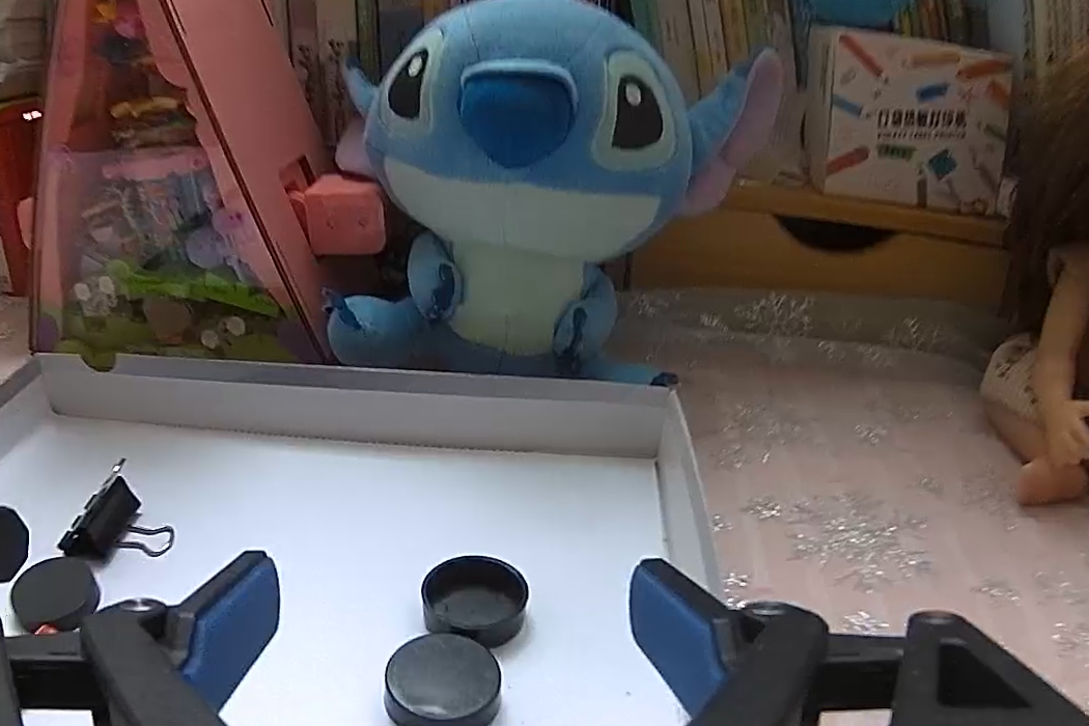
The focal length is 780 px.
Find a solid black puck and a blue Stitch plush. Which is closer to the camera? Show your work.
Solid black puck: at (439, 677), depth ≈ 20.8 cm
Blue Stitch plush: at (525, 129), depth ≈ 29.3 cm
Compare the depths: 20.8 < 29.3
Answer: solid black puck
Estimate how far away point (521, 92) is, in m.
0.288
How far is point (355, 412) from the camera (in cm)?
32.7
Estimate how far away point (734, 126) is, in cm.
35.2
